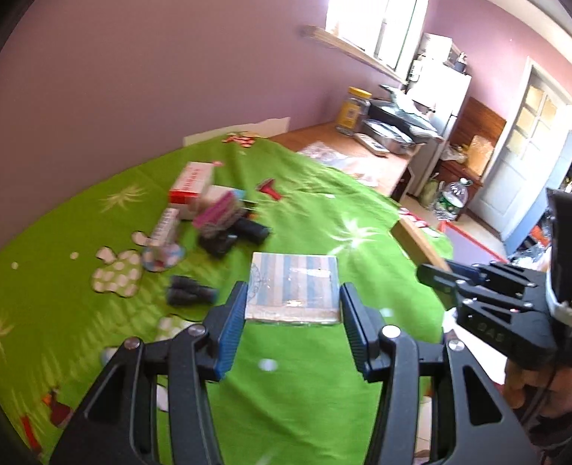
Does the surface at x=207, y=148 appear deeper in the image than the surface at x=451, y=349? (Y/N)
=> Y
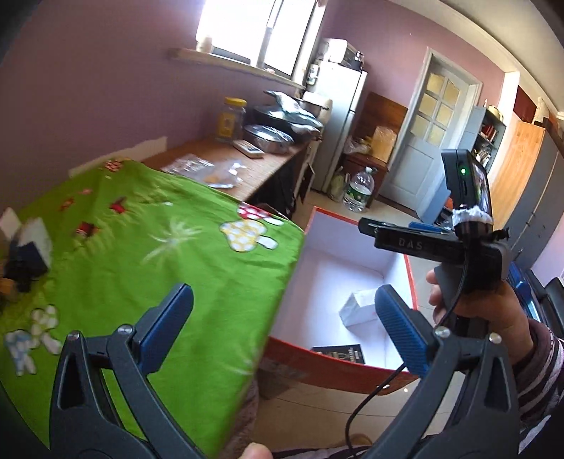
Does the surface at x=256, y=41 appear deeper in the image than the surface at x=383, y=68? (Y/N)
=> N
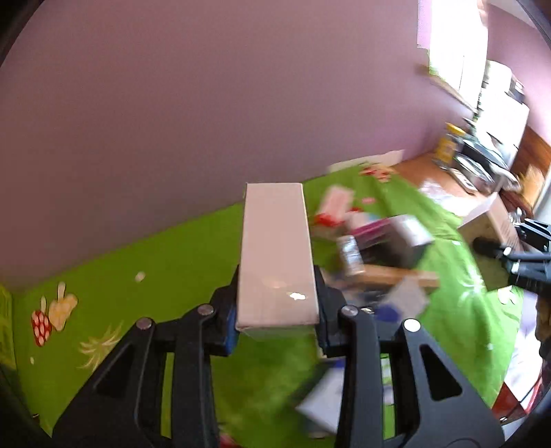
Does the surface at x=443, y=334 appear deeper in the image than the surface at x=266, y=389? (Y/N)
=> Y
